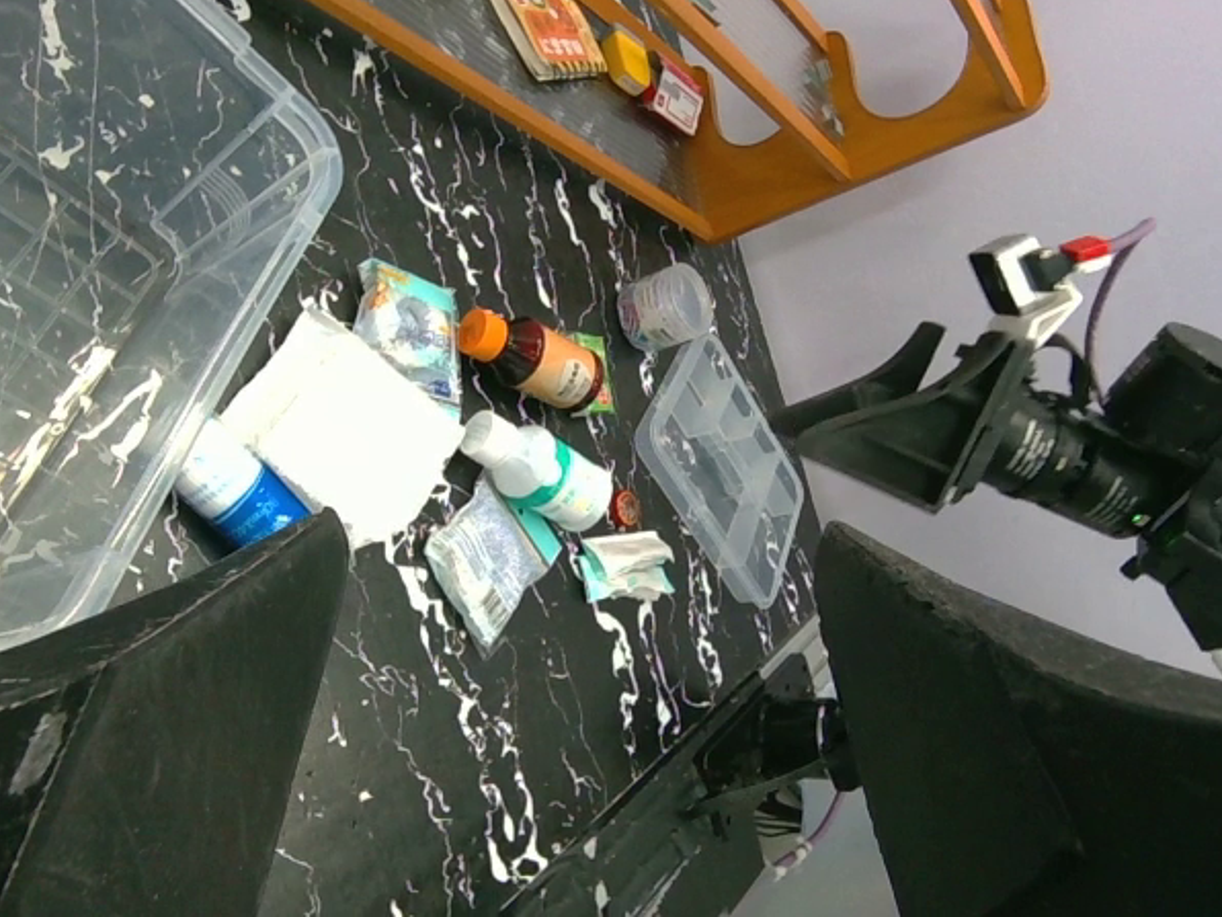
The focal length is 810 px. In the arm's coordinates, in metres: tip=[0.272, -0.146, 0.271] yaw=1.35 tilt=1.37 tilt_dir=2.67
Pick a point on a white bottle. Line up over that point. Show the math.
White bottle: pixel (542, 474)
Where the gripper would land: (53, 637)
Error right in the image: about 0.220 m
Error up in the image: about 0.113 m
Image right, in the arm's axes = (cos(yaw), sin(yaw)) = (cos(1.35), sin(1.35)) = (0.219, 0.976)
Image up, in the arm's axes = (-sin(yaw), cos(yaw)) = (-0.976, 0.219)
Move = error right * image right + error up * image up = 0.220 * (0.219, 0.976) + 0.113 * (-0.976, 0.219) = (-0.062, 0.239) m
Goal = tip + move = (0.272, -0.146) + (-0.062, 0.239) = (0.210, 0.093) m
Length of the move = sqrt((-0.062)^2 + 0.239^2) = 0.247 m
Lined up before the move (within 0.02 m)? 0.247 >= 0.02, so no
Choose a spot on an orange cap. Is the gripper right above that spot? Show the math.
Orange cap: pixel (482, 333)
Where the gripper would land: (53, 637)
Error right in the image: about 0.173 m
Error up in the image: about 0.188 m
Image right, in the arm's axes = (cos(yaw), sin(yaw)) = (cos(1.35), sin(1.35)) = (0.219, 0.976)
Image up, in the arm's axes = (-sin(yaw), cos(yaw)) = (-0.976, 0.219)
Move = error right * image right + error up * image up = 0.173 * (0.219, 0.976) + 0.188 * (-0.976, 0.219) = (-0.146, 0.210) m
Goal = tip + move = (0.272, -0.146) + (-0.146, 0.210) = (0.126, 0.064) m
Length of the move = sqrt((-0.146)^2 + 0.210^2) = 0.256 m
Lined up (within 0.02 m)? 0.256 >= 0.02, so no
